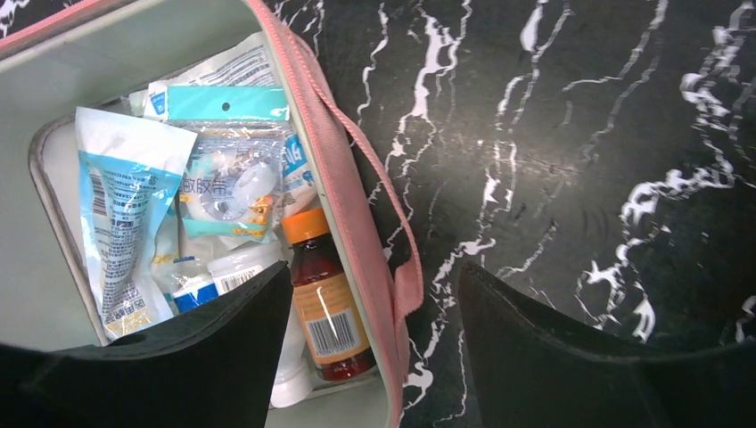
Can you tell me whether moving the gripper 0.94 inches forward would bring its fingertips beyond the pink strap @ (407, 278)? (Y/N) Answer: N
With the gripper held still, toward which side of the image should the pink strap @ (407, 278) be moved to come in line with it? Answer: left
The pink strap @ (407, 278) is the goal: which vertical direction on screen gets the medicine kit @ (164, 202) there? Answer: down
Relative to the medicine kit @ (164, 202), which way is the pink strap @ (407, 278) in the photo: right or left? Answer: right
